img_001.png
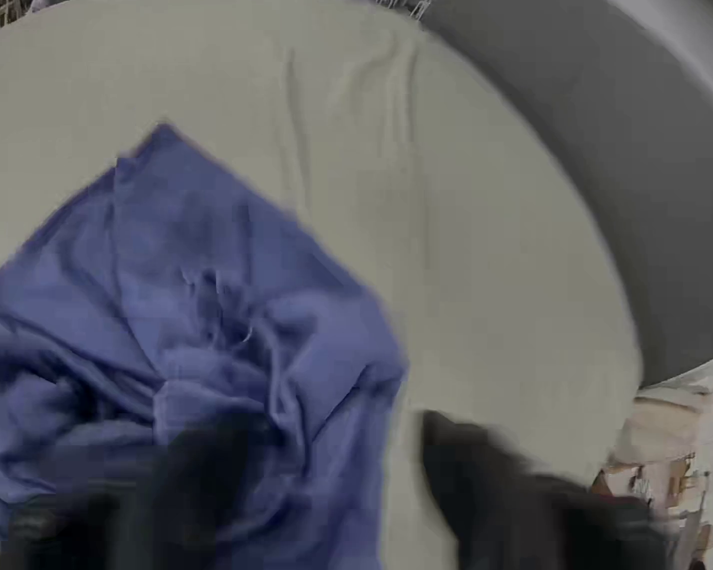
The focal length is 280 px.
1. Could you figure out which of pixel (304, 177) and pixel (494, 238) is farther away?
pixel (494, 238)
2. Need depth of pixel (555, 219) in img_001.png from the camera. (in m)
~0.408 meters
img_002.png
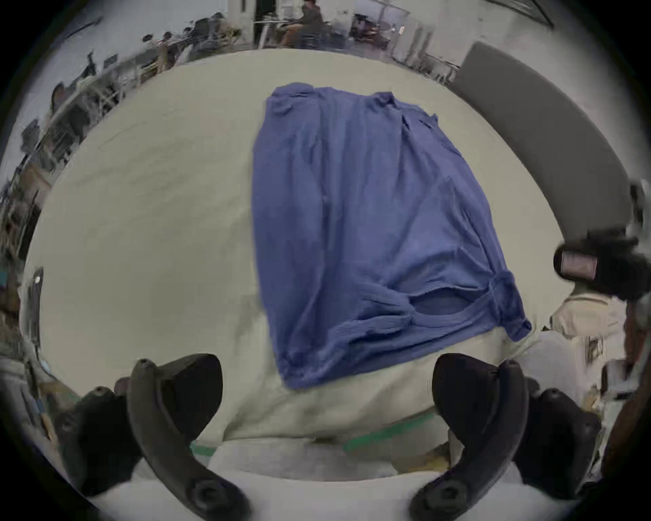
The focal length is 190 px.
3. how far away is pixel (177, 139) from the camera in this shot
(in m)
~0.216 meters
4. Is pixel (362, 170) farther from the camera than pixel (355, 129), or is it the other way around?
pixel (355, 129)
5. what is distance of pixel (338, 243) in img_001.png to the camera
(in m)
~0.200 meters
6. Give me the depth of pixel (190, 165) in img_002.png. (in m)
~0.198 meters
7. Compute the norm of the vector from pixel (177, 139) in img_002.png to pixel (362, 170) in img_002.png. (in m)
~0.307 meters
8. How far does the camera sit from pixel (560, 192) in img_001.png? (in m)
~0.492 meters
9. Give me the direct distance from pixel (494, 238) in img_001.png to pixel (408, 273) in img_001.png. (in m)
~0.142 meters
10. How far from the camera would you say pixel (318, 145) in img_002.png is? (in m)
~0.238 meters
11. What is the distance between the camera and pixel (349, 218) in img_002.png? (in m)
~0.196 meters
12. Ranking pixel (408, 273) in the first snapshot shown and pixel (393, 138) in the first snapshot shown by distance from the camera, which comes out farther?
pixel (393, 138) in the first snapshot shown
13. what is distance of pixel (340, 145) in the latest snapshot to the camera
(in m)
~0.246 meters
